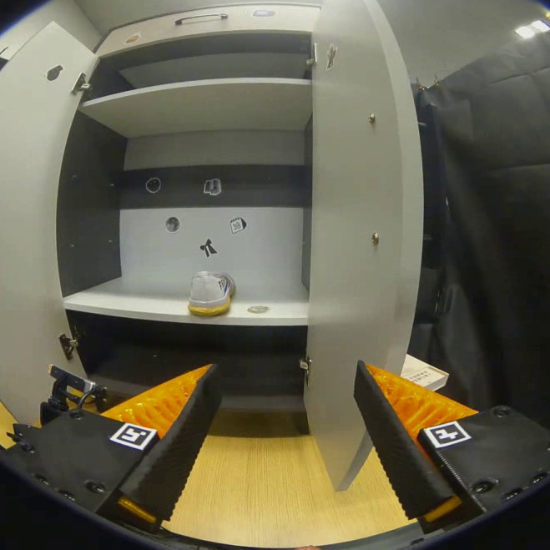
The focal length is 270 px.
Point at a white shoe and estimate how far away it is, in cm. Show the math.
Pixel: (209, 285)
Endpoints: (190, 291), (231, 296)
Span in the image = sqrt((231 - 190)^2 + (296 - 291)^2) = 41 px
Real span: about 6.5 cm
Distance from the camera = focal length * real span / span in the image = 270 * 6.5 / 41 = 42.8 cm
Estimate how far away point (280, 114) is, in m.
0.509
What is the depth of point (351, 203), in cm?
21.8
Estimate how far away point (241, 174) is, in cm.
62.6
